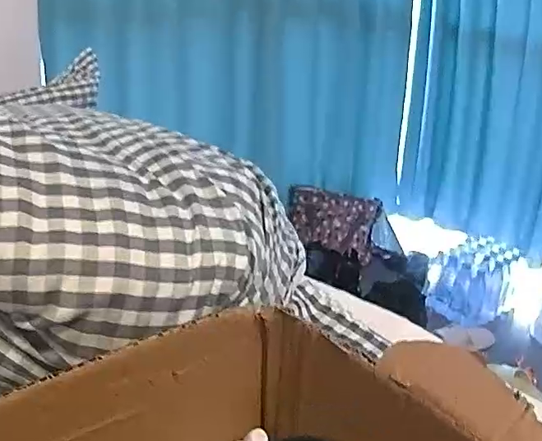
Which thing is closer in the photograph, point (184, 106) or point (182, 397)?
point (182, 397)

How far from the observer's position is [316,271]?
179.3 centimetres

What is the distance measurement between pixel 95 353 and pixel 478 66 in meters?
2.15

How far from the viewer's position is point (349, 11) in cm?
189.5

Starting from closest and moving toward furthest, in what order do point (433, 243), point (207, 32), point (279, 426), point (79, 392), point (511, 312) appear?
point (79, 392)
point (279, 426)
point (207, 32)
point (511, 312)
point (433, 243)

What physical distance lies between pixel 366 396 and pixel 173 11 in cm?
143.0

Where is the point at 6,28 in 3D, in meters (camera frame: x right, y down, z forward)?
(-0.640, -0.520, 1.093)

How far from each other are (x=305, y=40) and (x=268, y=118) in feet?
1.10

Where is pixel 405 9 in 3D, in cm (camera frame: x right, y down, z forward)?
(57.4, -95.3, 205.2)

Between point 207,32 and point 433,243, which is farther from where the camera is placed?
point 433,243

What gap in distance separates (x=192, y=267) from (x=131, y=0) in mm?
1275

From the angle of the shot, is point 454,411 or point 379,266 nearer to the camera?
point 454,411

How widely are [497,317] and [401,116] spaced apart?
3.318ft

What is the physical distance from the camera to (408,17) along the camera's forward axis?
2.09 m

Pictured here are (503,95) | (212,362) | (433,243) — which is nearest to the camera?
(212,362)

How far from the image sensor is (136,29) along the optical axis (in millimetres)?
1385

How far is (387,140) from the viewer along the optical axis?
7.442ft

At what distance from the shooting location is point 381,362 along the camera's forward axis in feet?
0.88

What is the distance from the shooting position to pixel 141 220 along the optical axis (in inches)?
12.61

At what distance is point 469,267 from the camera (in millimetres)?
1635

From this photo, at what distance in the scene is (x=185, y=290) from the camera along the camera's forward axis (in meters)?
0.32

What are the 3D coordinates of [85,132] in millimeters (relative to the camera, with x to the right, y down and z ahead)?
(-155, -80, 411)

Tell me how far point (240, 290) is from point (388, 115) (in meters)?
2.00
